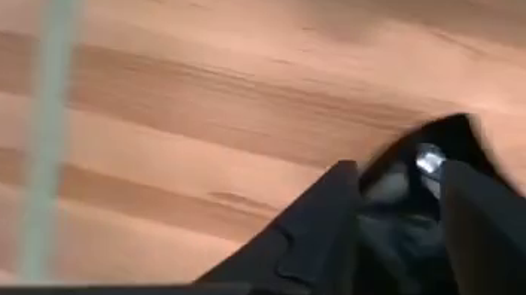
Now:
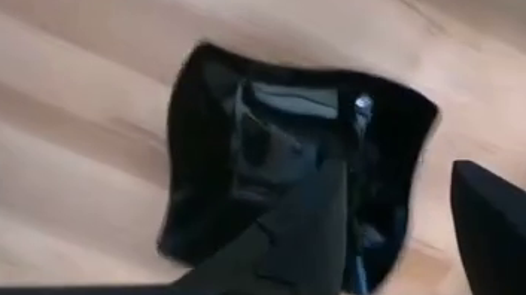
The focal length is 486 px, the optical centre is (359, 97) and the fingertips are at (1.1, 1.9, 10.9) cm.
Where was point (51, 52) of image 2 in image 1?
[156, 143]
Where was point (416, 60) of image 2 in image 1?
[466, 86]
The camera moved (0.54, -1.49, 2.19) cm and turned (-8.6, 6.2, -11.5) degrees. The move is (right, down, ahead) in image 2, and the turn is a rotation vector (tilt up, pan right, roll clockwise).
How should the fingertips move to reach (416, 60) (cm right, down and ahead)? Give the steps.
In image 1: (466, 86)
Lens distortion: small
Without the rotation = (466, 86) rotated by (8.6, -6.2, 11.5) degrees = (420, 30)
Disparity in y = 30 - 60 = -30 px
Pixels from centre = 30 - 97 = -67 px
Depth = (focal length · move down - pixels from centre · move ahead) / disparity = (486 · (-1.49) - (-67) · 2.19) / (-30) = (-724.14 - (-146.73)) / (-30) = -577.41 / (-30) = 19.2 cm
Right of the camera = (x - centre x) · depth / focal length = (416 - 359) · 19.2 / 486 = 2.3 cm
Down from the camera = (y - centre y) · depth / focal length = (60 - 97) · 19.2 / 486 = -1.5 cm
From the fingertips = (right, down, depth) - fingertips = (2.3, -1.5, 19.2) - (1.1, 1.9, 10.9) = (1.2, -3.4, 8.3) cm
Between the fingers? no
